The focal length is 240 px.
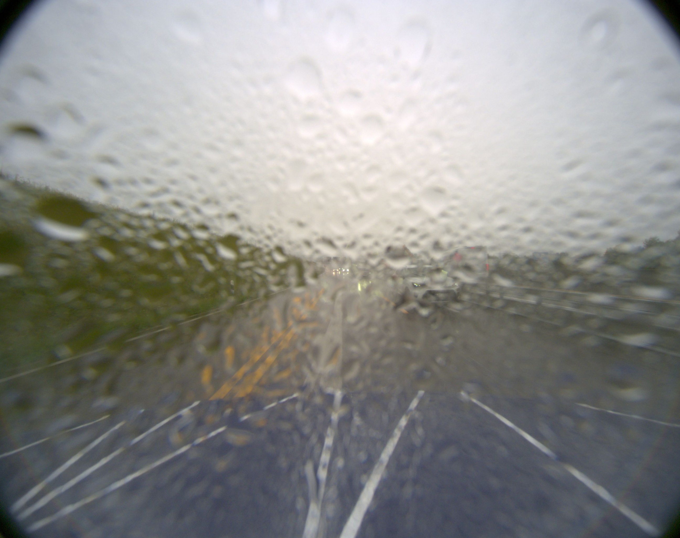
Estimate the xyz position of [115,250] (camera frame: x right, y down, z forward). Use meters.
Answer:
(-12.17, -1.14, 12.84)

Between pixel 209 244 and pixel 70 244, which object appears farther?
pixel 209 244

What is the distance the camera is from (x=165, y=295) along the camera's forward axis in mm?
11640

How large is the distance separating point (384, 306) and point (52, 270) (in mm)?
12784

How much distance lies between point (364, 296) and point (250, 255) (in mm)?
27005

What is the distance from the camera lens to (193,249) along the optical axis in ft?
68.9

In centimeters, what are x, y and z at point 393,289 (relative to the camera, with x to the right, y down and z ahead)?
(257, 87, 1182)

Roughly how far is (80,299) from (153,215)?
16829 millimetres

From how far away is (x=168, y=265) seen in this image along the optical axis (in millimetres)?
15119

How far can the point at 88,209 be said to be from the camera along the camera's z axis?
1559cm

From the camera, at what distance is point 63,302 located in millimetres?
8026

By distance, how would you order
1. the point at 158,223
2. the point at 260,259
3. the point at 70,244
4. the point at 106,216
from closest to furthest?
the point at 70,244
the point at 106,216
the point at 158,223
the point at 260,259

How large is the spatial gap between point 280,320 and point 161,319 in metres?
3.92

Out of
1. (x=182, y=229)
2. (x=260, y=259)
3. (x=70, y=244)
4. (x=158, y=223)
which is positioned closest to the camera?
(x=70, y=244)

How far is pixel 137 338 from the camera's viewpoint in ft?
20.8

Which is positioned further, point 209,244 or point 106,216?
point 209,244

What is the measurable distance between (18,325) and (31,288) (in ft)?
6.24

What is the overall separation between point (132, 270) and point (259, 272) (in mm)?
15545

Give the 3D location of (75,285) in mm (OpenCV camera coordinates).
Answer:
(-9842, 516, 8848)

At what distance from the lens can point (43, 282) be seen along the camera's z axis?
8.22 metres

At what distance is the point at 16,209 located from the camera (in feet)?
35.8

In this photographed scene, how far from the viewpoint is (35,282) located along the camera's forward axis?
795 centimetres
